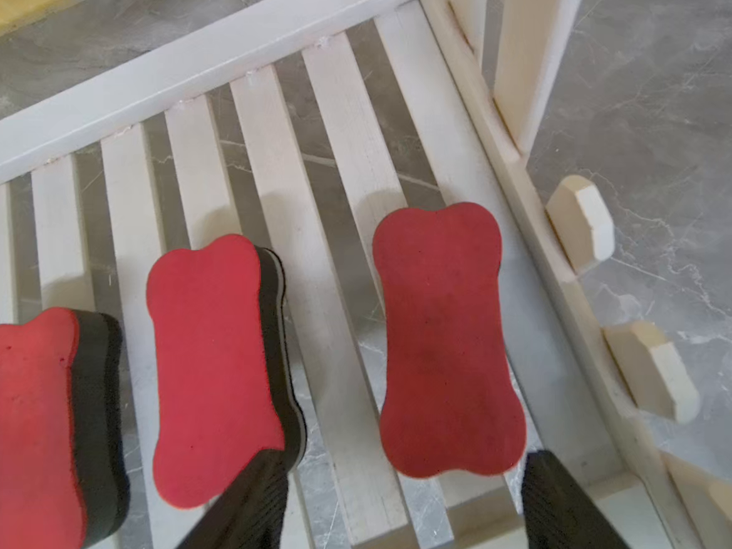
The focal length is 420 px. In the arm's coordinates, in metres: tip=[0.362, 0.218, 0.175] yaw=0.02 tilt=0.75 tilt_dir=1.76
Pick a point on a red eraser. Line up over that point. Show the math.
Red eraser: at (453, 421)
Where the gripper would land: (409, 455)
Offset right in the picture ≈ 0.011 m
Offset up in the picture ≈ 0.009 m
Picture right, in the arm's axes = (cos(yaw), sin(yaw)) = (cos(0.02), sin(0.02)) = (1.000, 0.020)
Picture up, in the arm's axes = (-sin(yaw), cos(yaw)) = (-0.020, 1.000)
Move = offset right · picture right + offset up · picture up = 0.011 · (1.000, 0.020) + 0.009 · (-0.020, 1.000) = (0.011, 0.009) m
Goal = tip + move = (0.362, 0.218) + (0.011, 0.009) = (0.373, 0.227) m
Length of the move = √(0.011² + 0.009²) = 0.014 m
Lined up before moving (within 0.02 m)? 0.014 < 0.02, so yes
